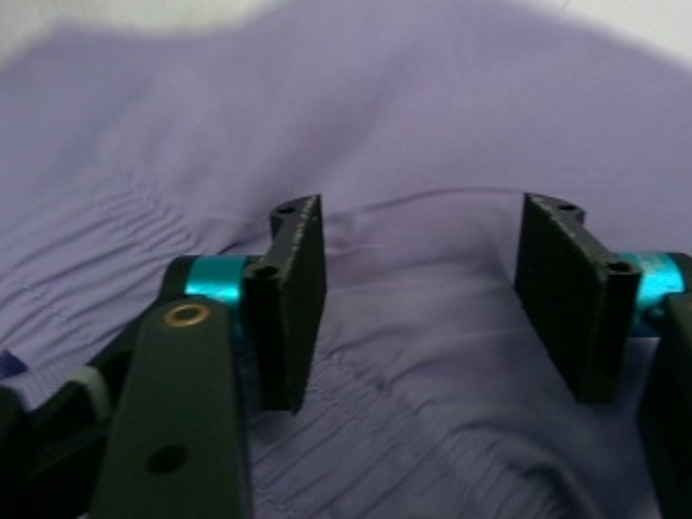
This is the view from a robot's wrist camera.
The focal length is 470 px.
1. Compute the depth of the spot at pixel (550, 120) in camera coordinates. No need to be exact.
Approximately 13 centimetres.
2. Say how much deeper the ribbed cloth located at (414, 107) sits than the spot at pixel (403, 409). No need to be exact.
The ribbed cloth located at (414, 107) sits 4 centimetres further back.
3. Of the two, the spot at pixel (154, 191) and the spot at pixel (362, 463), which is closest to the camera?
The spot at pixel (362, 463), it seems.
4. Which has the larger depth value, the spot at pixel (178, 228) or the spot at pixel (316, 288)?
Probably the spot at pixel (178, 228).
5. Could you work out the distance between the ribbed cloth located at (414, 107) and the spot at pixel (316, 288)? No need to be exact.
Roughly 7 centimetres.
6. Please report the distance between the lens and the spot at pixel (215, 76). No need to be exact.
Close to 16 centimetres.
